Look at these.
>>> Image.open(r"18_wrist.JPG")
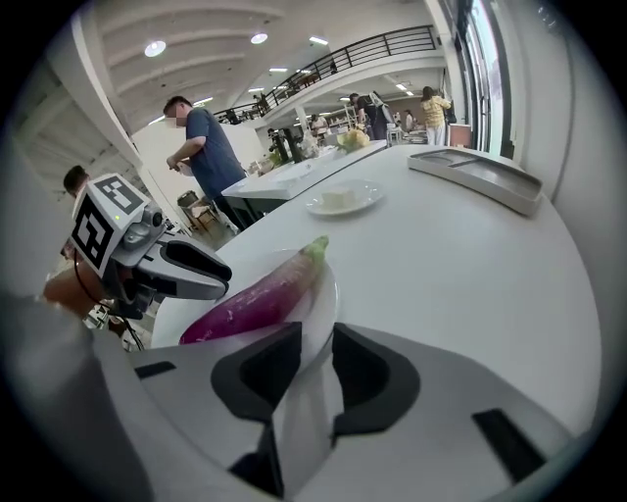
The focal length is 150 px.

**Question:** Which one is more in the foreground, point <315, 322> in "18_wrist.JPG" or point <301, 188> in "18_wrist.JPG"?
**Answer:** point <315, 322> in "18_wrist.JPG"

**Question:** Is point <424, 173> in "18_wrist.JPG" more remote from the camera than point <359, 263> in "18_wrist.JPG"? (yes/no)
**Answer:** yes

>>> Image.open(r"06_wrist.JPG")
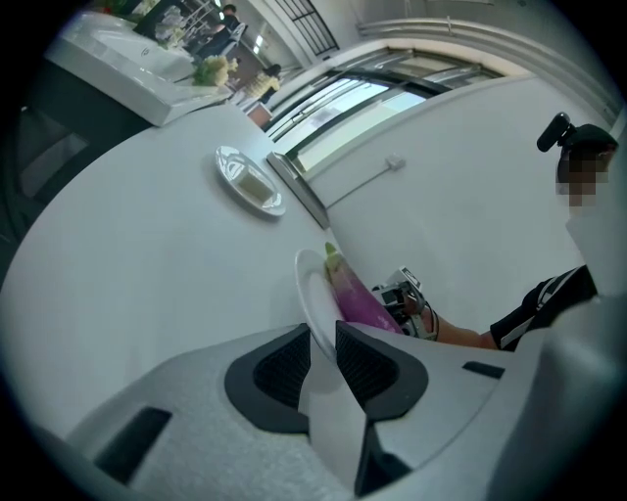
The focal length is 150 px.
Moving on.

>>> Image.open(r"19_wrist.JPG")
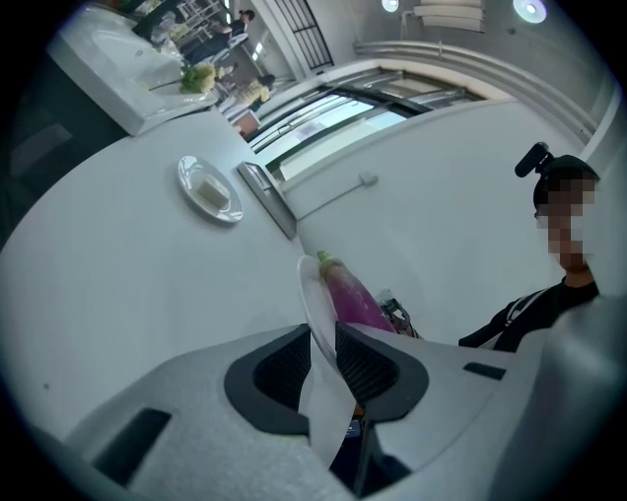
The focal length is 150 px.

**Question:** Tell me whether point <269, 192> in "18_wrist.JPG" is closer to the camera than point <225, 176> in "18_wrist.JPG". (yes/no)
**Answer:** yes

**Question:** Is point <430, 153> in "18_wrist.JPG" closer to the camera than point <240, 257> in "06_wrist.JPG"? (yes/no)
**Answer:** no

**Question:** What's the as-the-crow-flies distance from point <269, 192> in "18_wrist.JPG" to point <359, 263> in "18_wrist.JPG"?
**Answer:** 38.7 cm

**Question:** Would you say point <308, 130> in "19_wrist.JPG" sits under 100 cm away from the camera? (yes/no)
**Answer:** no

